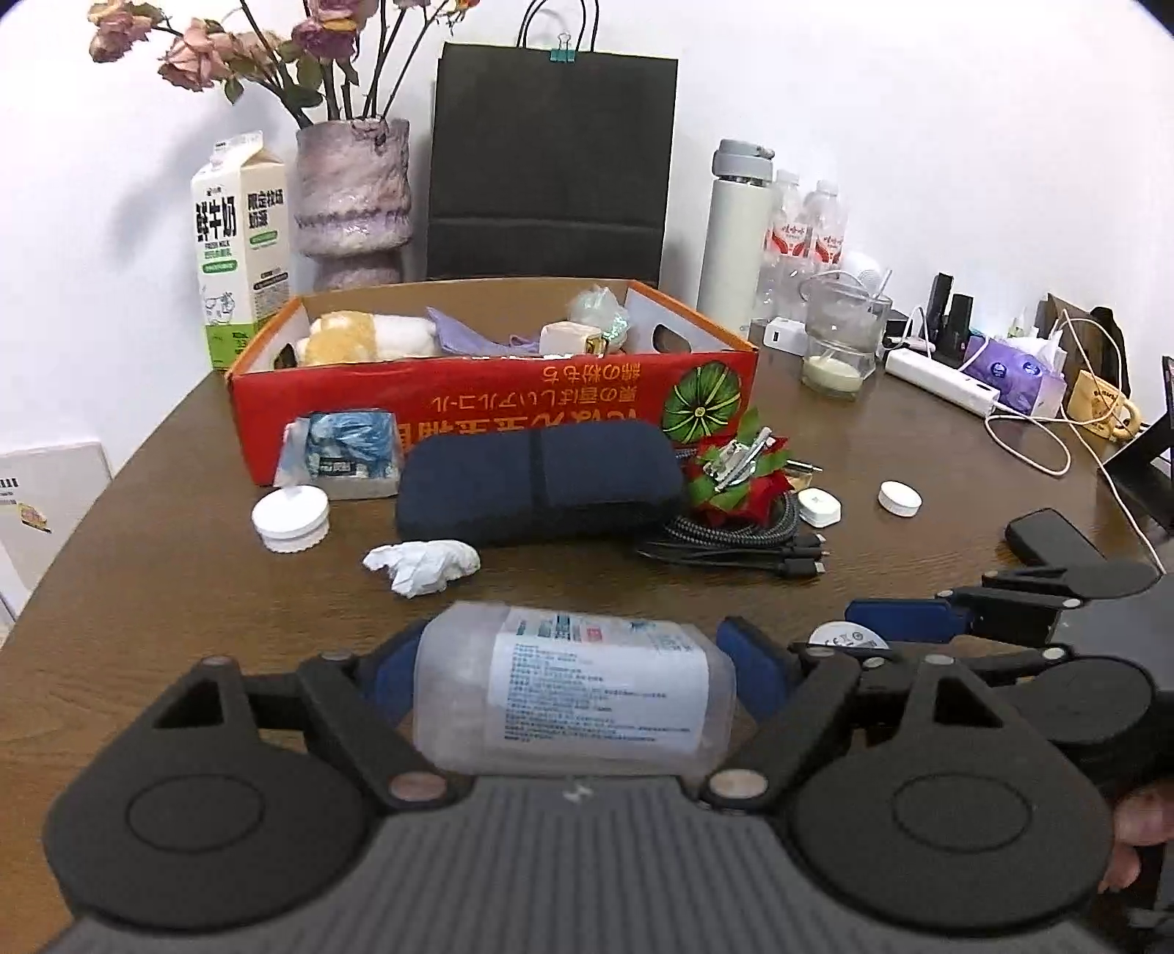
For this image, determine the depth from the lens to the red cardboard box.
0.309 m.
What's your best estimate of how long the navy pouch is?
0.140 m.
